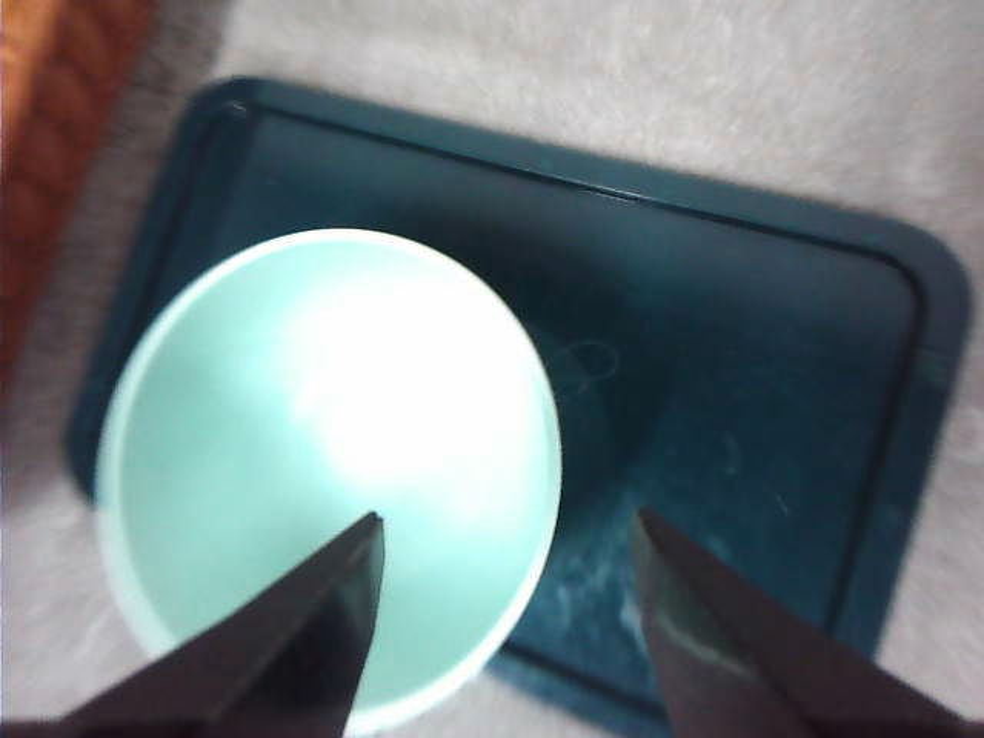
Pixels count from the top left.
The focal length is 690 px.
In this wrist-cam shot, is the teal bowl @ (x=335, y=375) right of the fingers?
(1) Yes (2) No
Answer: (2)
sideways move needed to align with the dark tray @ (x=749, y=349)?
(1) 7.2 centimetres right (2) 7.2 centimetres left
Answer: (1)
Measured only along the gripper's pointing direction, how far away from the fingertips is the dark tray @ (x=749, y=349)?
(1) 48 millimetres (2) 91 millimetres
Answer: (2)
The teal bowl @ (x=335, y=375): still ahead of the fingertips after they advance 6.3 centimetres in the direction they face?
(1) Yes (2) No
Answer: (1)
